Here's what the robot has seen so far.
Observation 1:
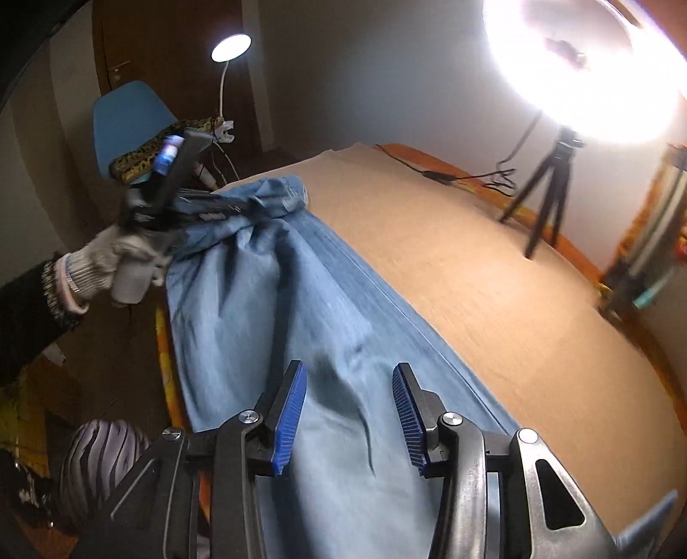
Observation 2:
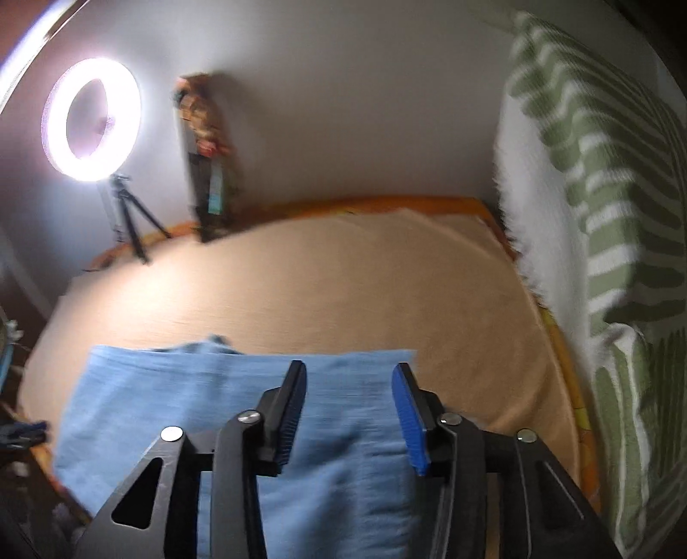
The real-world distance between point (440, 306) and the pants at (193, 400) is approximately 280mm.
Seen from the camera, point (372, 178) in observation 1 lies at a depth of 467mm.
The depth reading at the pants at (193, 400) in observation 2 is 212mm.
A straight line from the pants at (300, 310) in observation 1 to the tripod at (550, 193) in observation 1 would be 368mm long.
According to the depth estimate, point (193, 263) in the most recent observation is 410mm from the camera.
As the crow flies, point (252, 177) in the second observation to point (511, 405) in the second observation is 552mm.
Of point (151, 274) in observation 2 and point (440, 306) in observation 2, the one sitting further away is point (151, 274) in observation 2.
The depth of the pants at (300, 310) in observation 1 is 254mm.
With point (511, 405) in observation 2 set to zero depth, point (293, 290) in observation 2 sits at 135mm.
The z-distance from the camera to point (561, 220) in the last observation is 256mm.
